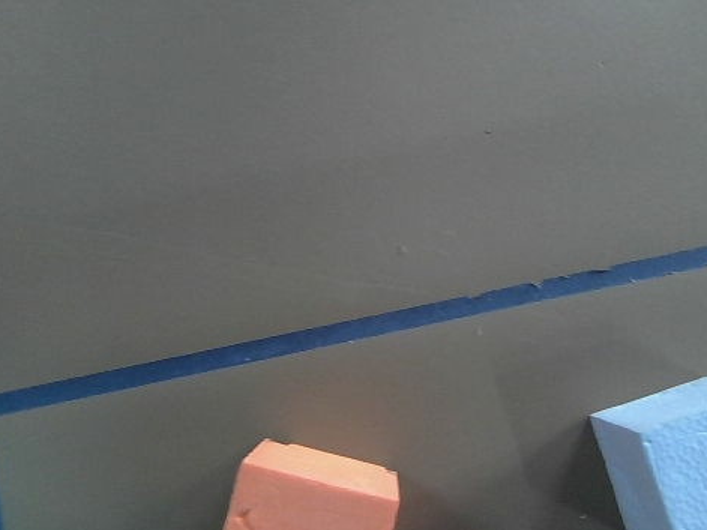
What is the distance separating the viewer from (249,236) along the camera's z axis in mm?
334

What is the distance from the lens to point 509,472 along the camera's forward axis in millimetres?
324

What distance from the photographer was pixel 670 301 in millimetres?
329

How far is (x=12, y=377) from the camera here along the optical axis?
13.04 inches

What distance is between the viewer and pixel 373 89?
33.8cm

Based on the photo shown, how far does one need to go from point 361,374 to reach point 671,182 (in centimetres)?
17.8

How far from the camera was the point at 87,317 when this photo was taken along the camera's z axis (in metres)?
0.333

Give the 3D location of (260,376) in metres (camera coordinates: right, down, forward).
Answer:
(-0.043, 0.052, 0.329)

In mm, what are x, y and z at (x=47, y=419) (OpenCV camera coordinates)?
(-139, 71, 330)

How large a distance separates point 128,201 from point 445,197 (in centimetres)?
15.0

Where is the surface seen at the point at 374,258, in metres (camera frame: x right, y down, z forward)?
(0.010, -0.003, 0.333)

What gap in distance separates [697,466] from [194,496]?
0.217 m

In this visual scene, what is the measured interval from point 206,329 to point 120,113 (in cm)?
11.1

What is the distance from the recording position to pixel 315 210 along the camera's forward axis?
13.18 inches

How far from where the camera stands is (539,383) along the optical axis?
327 mm

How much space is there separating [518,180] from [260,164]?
12.5 cm

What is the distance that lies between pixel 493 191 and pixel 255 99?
12.3 cm

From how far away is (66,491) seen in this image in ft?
1.073
